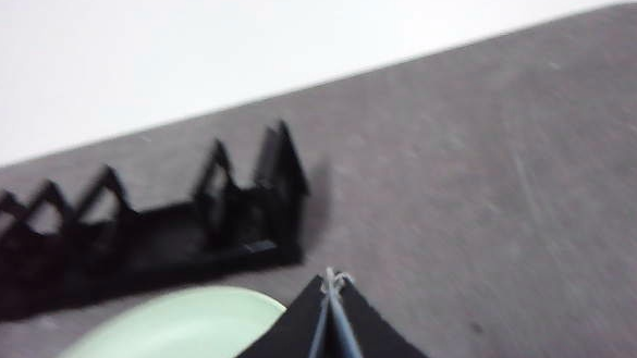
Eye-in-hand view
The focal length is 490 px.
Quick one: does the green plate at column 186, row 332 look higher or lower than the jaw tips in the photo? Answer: Lower.
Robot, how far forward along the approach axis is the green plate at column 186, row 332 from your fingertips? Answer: 18.1 cm.
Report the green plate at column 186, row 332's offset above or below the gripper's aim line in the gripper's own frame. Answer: 15.2 cm down.
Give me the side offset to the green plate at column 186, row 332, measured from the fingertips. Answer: 10.6 cm to the left.
